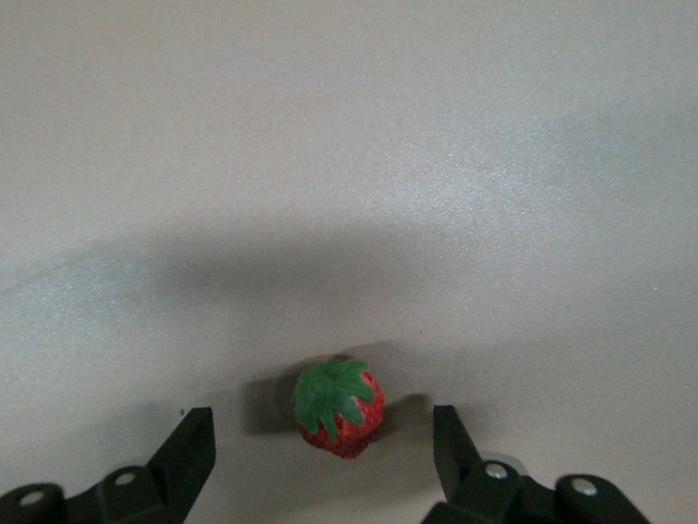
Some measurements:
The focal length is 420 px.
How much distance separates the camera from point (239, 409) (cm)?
16.5 cm.
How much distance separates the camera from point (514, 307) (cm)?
15.8 cm.
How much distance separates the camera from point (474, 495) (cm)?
9.7 cm.
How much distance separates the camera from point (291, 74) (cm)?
15.5 cm.
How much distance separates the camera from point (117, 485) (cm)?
10.4 cm.
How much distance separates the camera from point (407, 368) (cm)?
16.1 cm.
